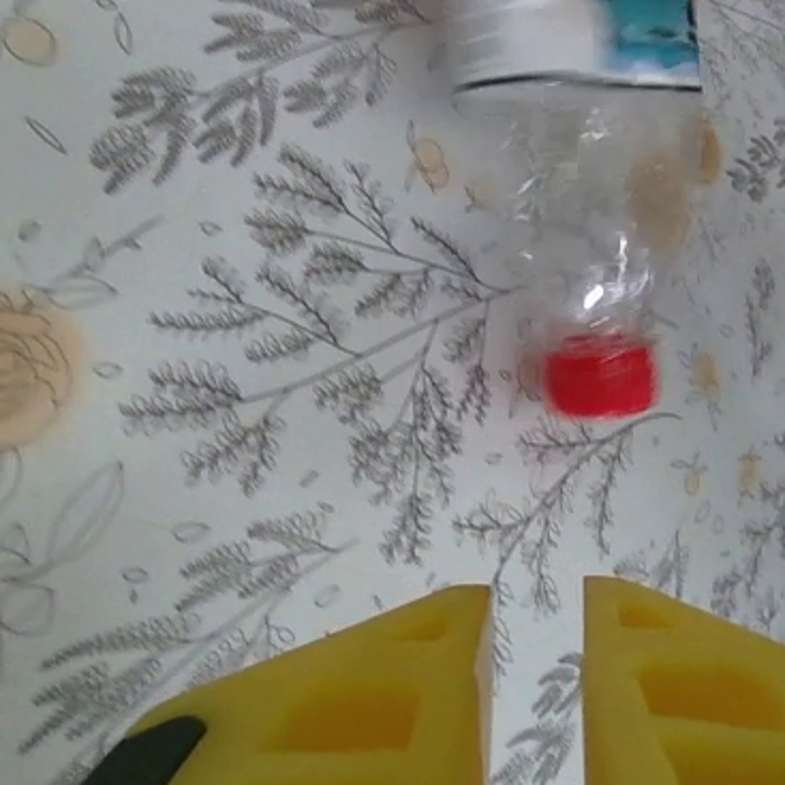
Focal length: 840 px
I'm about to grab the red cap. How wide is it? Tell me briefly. Around 3.1 centimetres across.
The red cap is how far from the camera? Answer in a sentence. The camera is 22.9 centimetres from the red cap.
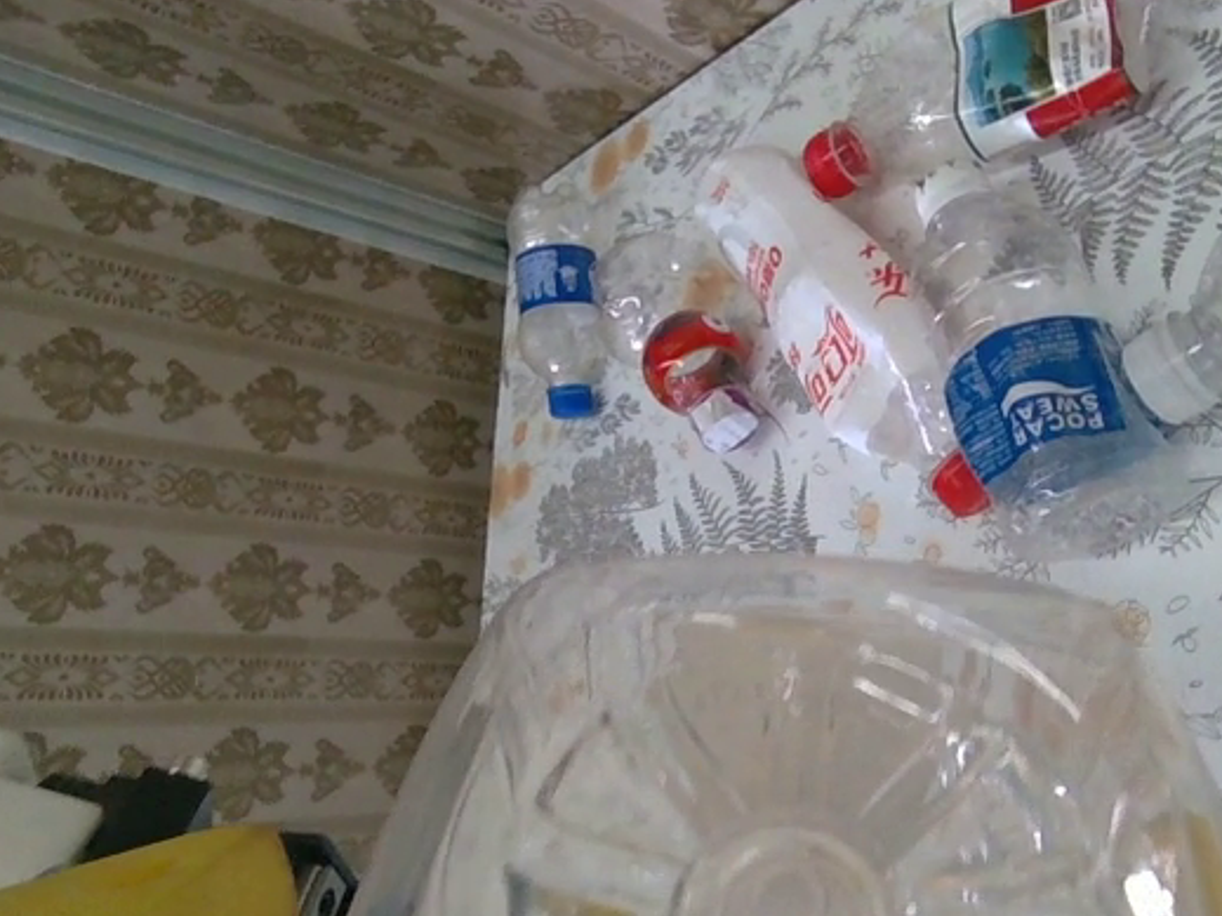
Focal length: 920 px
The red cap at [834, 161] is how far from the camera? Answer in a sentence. The camera is 42.5 centimetres from the red cap at [834, 161].
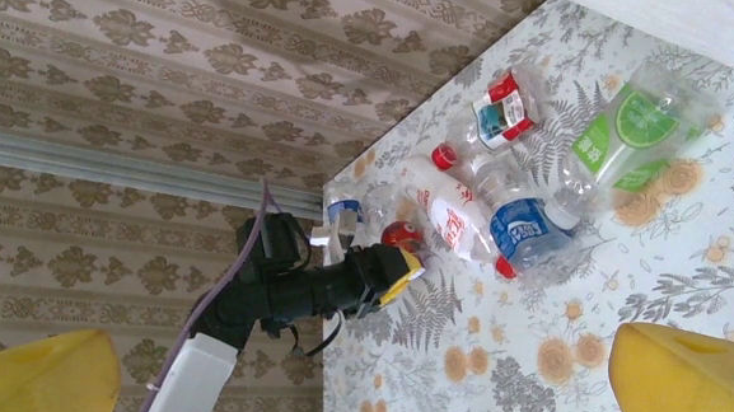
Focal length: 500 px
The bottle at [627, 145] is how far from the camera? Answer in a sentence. The camera is 40.0 centimetres from the bottle at [627, 145].
